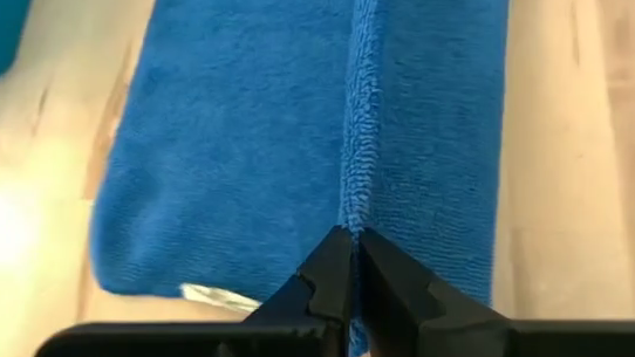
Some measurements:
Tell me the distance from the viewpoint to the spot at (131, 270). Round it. About 17 cm.
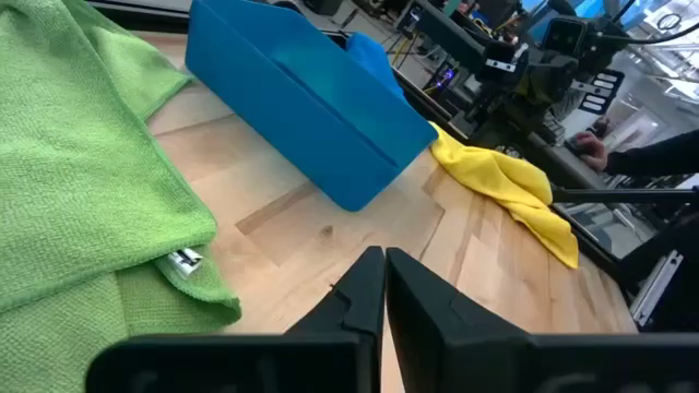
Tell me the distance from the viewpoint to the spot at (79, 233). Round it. About 14 cm.
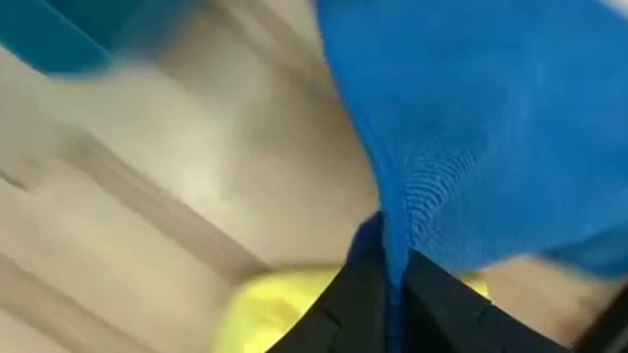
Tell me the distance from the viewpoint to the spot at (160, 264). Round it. About 26 cm.
